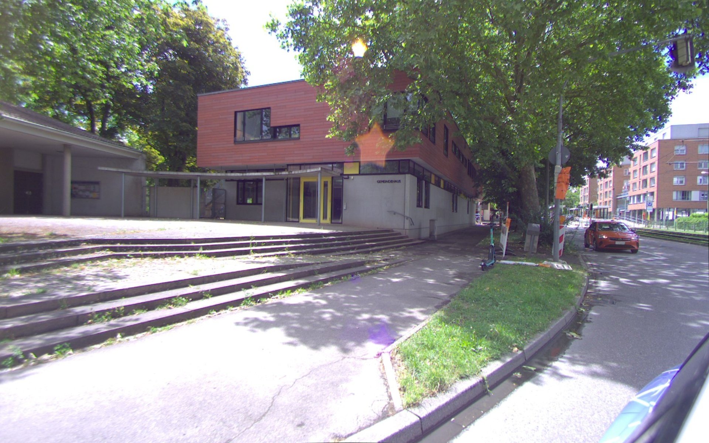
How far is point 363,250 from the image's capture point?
12.2m

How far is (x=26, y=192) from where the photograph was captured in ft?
69.3

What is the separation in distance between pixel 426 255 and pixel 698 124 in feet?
277

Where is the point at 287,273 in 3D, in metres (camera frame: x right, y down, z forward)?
(-1.16, 1.01, 6.81)

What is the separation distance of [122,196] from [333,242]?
1786 centimetres

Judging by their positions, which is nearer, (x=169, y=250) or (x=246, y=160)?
(x=169, y=250)

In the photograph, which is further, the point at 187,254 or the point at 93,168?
the point at 93,168

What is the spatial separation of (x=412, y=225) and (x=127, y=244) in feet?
43.7

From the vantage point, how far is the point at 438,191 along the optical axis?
981 inches

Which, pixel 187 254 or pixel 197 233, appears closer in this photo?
pixel 187 254

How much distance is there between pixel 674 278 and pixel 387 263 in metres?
7.39

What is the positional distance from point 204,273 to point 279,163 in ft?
52.2

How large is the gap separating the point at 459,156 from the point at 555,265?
2235cm

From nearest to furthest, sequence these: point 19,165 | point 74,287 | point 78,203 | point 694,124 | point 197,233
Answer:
point 74,287, point 197,233, point 19,165, point 78,203, point 694,124

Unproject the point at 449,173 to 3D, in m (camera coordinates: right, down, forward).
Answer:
(7.00, -2.94, 25.68)

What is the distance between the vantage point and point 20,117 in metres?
17.2

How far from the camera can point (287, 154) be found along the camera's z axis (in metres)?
20.4

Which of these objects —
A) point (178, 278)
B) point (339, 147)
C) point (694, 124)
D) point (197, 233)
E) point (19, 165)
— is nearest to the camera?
point (178, 278)

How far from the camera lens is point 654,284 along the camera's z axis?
871cm

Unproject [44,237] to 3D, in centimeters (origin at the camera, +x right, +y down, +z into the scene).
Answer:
(-604, 39, 726)

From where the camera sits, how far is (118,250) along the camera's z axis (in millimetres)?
7471

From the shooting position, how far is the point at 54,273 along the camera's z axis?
5.49 metres

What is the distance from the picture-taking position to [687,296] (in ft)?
24.2
